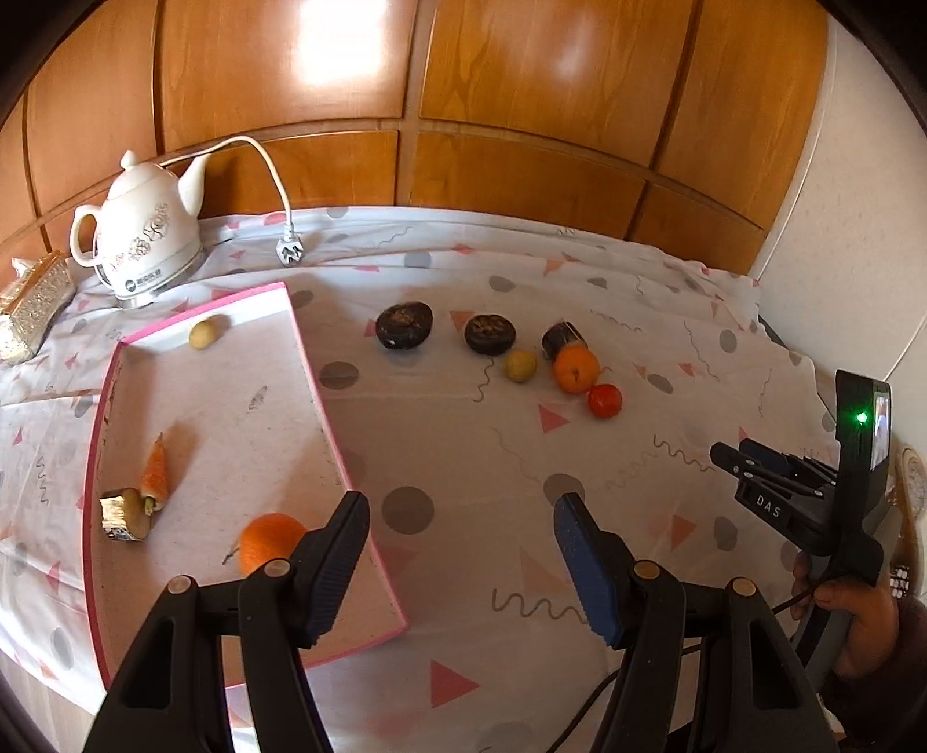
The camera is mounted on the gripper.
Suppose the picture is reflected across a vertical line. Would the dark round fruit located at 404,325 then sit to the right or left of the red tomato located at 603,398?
right
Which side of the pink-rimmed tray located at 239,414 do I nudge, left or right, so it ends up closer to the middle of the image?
left
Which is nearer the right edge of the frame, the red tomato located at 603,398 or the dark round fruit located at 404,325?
the red tomato
